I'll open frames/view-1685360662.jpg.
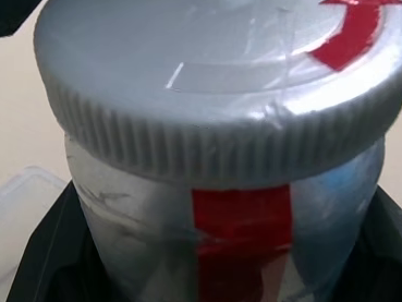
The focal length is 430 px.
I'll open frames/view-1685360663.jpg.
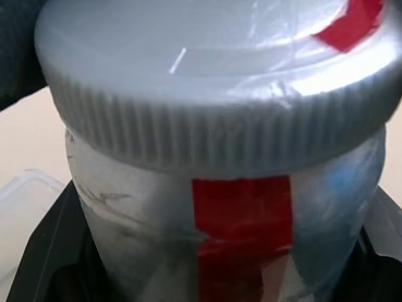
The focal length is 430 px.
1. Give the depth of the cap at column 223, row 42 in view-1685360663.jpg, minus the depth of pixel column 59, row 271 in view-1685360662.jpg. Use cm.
-2.5 cm
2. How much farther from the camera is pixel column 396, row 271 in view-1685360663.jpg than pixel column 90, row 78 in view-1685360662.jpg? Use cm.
2.4 cm
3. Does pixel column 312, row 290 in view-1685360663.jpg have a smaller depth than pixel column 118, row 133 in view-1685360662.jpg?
no
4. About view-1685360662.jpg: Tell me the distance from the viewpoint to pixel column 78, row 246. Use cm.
8.4 cm
